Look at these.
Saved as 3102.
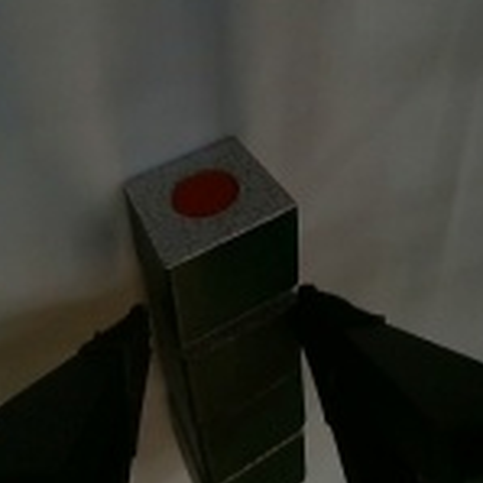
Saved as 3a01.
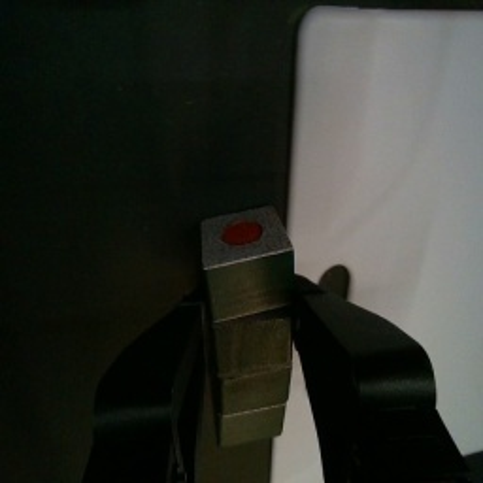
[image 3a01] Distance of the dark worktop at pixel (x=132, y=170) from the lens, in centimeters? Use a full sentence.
The dark worktop at pixel (x=132, y=170) lies at roughly 11.5 centimetres from the camera.
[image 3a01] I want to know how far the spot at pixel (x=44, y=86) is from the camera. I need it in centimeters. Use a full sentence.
The distance from the camera to the spot at pixel (x=44, y=86) is 10.2 centimetres.
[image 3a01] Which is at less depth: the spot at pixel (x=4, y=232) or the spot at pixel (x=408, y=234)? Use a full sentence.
The nearer to the camera, of the spot at pixel (x=4, y=232) and the spot at pixel (x=408, y=234), is the spot at pixel (x=4, y=232).
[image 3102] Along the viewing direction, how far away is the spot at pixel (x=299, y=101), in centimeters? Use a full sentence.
The camera depth at the spot at pixel (x=299, y=101) is 12.9 centimetres.
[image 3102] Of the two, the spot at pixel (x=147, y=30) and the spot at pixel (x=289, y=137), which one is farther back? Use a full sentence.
Of the two, the spot at pixel (x=147, y=30) and the spot at pixel (x=289, y=137), the farther is the spot at pixel (x=289, y=137).
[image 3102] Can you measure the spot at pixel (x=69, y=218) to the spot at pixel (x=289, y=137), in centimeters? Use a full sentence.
The straight-line distance between the spot at pixel (x=69, y=218) and the spot at pixel (x=289, y=137) is 5.7 centimetres.
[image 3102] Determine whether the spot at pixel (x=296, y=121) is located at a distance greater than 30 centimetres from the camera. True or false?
False.
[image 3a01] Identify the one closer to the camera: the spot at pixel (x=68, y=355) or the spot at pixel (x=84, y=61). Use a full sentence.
Comparing the spot at pixel (x=68, y=355) and the spot at pixel (x=84, y=61), the smaller distance from the camera belongs to the spot at pixel (x=84, y=61).
